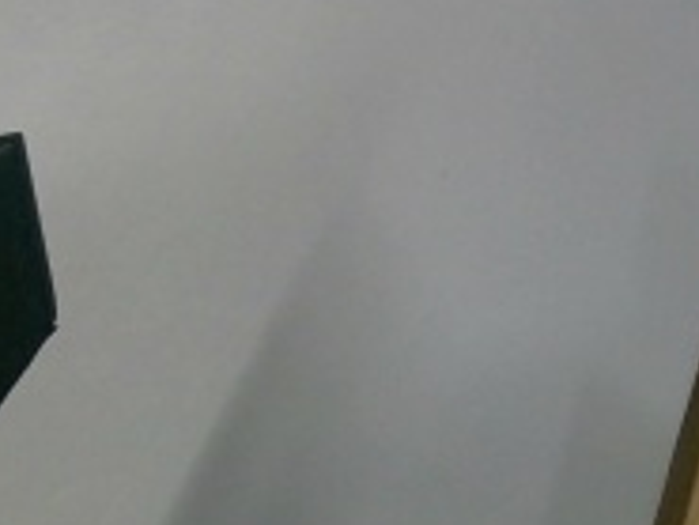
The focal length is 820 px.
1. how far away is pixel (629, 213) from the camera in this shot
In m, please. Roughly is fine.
0.14
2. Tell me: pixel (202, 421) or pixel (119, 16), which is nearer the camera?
pixel (202, 421)
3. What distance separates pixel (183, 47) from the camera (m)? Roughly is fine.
0.17
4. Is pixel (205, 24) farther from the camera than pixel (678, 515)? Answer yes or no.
yes
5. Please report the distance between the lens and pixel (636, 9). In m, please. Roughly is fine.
0.15
